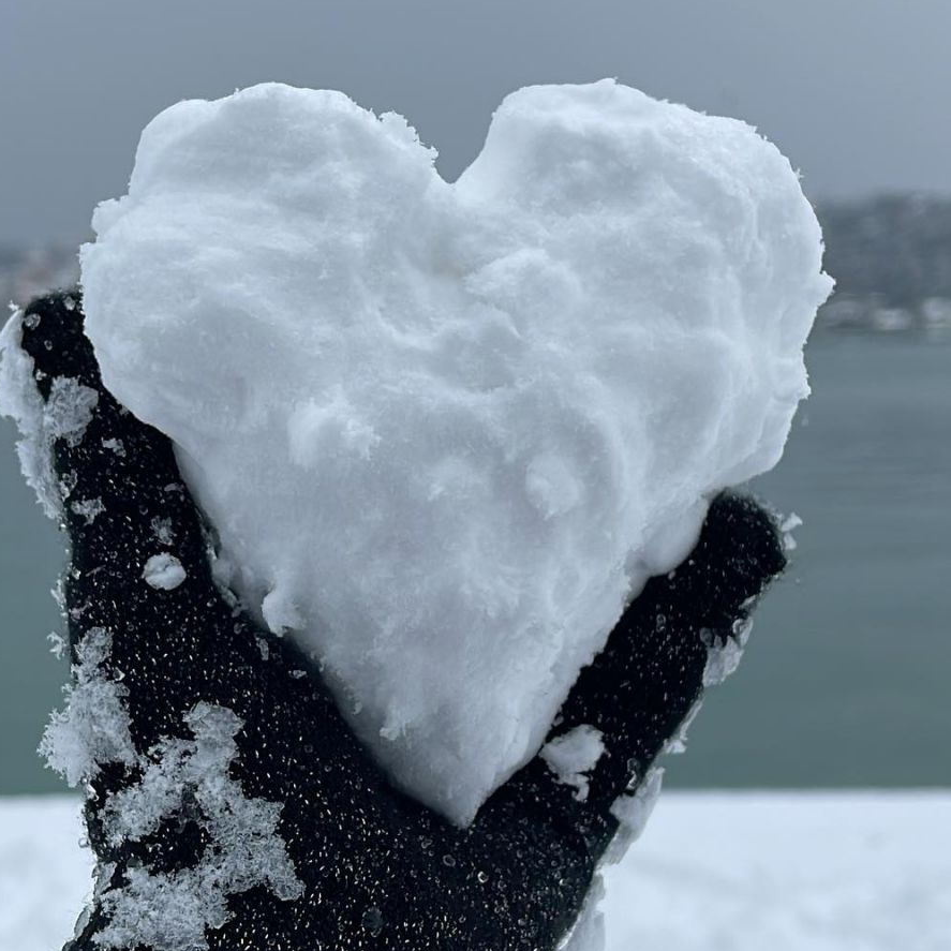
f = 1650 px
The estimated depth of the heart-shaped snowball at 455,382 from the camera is 0.325 meters.
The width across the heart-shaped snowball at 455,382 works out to 0.141 meters.
